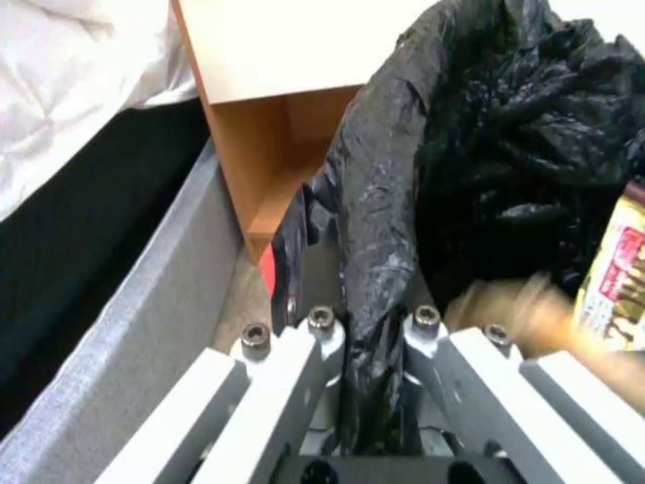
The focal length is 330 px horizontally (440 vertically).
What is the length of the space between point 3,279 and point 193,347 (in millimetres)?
256

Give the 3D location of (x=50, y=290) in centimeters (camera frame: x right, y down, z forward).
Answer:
(-30.4, 4.0, 36.3)

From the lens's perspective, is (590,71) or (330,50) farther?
(330,50)

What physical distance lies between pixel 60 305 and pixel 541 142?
1.580 feet

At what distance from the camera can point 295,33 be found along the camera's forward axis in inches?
17.51

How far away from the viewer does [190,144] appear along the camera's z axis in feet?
1.992

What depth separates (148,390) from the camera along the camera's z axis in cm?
43.7

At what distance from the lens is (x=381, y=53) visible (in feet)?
1.426

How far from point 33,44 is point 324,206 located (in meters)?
0.339

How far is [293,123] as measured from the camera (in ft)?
2.800

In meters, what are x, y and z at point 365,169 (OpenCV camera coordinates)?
(0.017, -0.021, 0.128)

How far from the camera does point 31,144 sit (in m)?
0.314

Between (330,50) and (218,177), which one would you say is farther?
(218,177)

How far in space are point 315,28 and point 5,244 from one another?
392 mm

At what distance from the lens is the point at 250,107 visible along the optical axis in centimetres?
65.7

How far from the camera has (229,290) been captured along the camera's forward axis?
660 millimetres

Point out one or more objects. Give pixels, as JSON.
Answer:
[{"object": "wrinkly black bag", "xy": [375, 222]}]
